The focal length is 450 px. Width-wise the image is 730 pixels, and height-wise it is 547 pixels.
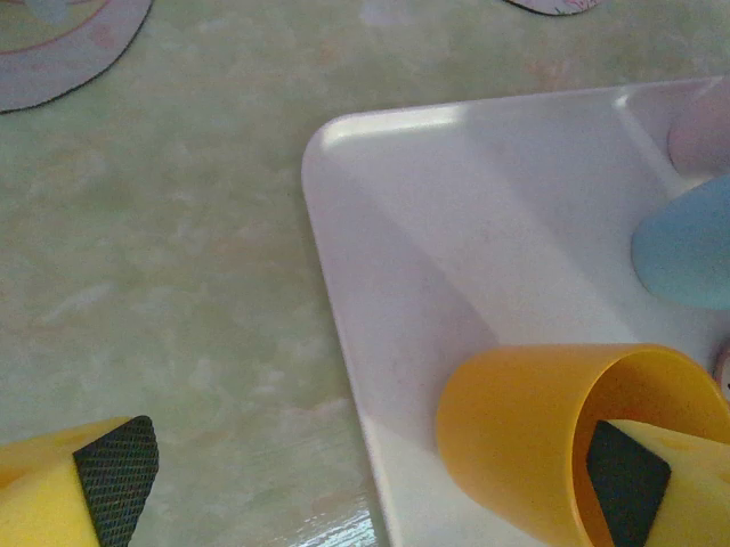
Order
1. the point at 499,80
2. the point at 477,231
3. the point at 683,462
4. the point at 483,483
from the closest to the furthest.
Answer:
the point at 683,462 → the point at 483,483 → the point at 477,231 → the point at 499,80

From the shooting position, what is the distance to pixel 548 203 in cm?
27.2

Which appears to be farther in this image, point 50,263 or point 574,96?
point 574,96

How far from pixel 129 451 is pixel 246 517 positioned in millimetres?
133

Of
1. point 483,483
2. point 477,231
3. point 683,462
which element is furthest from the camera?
point 477,231

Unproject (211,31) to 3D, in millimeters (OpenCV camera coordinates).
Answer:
(-79, -125, 229)

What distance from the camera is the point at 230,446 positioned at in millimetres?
203

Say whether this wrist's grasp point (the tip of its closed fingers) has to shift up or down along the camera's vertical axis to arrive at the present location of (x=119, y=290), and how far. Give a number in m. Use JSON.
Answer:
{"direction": "up", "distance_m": 0.022}

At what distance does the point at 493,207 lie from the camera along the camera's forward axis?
26.0 cm

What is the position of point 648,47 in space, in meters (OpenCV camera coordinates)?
(0.206, -0.164, 0.323)

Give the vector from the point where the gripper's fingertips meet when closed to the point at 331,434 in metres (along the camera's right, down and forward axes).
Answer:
(-0.017, 0.049, 0.122)

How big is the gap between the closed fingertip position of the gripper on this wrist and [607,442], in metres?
0.050

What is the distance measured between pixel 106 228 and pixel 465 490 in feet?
0.679

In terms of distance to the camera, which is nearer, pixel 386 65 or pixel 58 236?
pixel 58 236

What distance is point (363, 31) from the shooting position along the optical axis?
255 millimetres

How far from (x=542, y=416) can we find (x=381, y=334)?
0.303ft

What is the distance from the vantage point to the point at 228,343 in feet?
0.688

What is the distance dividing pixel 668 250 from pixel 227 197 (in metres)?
0.247

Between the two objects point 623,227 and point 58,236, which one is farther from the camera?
point 623,227

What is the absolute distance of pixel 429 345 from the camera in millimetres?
235

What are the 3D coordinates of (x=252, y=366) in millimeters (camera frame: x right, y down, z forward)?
(-53, 44, 211)

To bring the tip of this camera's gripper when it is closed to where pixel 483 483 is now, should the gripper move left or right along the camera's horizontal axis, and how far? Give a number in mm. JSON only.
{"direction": "right", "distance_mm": 48}

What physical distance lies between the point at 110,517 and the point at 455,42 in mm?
286

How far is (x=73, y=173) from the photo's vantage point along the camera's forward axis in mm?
201

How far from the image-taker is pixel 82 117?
0.674ft

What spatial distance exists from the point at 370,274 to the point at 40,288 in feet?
0.485

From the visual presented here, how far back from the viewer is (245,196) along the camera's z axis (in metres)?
0.222
